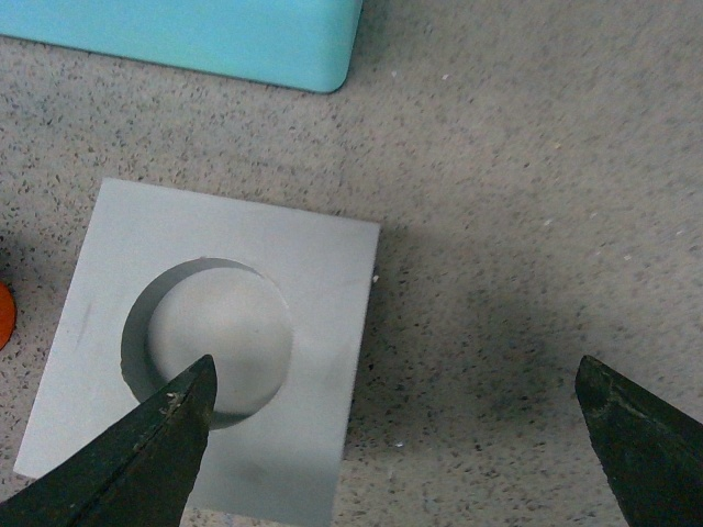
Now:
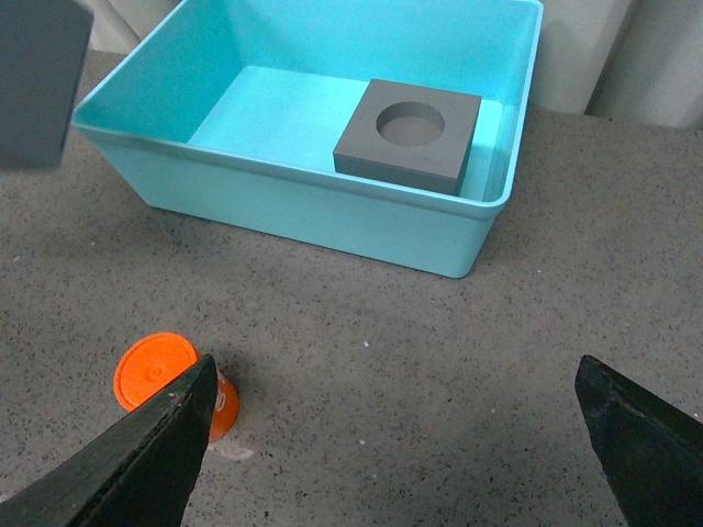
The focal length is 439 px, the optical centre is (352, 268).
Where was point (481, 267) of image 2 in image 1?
[362, 74]
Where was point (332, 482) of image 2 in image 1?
hidden
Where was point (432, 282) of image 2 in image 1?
[291, 103]
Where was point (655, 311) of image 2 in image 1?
[594, 124]
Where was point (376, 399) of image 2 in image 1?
hidden
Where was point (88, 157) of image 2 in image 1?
out of view
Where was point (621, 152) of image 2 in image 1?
out of view
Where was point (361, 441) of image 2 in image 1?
hidden
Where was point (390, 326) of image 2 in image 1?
[231, 174]
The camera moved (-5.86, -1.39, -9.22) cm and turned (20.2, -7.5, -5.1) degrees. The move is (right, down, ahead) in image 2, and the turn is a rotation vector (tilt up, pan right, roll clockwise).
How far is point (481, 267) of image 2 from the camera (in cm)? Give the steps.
Same point in image 1: (362, 74)
Lens distortion: small
With the camera's turn undone = (362, 74) rotated by (-20.2, 7.5, 5.1) degrees = (427, 243)
Shift in x = 427 - 481 = -54 px
Pixels from centre = 427 - 352 = 75 px
Depth = (focal length × move right - pixels from centre × move ahead) / shift = (439 × (-5.86) - 75 × (-9.22)) / (-54) = (-2572.54 - (-691.5)) / (-54) = -1881.04 / (-54) = 34.8 cm
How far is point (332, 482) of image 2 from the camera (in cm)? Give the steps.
Same point in image 1: hidden, so can't triangulate
Depth by eye ≈ 26.9 cm
